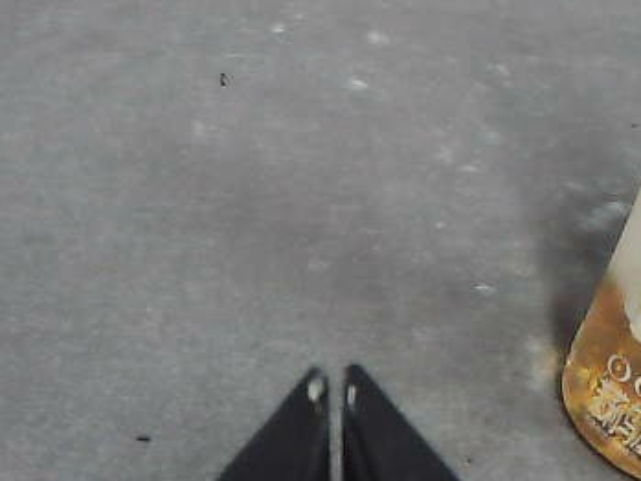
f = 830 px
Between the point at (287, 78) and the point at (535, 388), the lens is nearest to the point at (535, 388).
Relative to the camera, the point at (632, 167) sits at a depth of 42.8 cm.
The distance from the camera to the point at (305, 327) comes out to 30.5 cm.
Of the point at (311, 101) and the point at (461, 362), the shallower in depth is the point at (461, 362).
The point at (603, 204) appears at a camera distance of 39.6 cm.
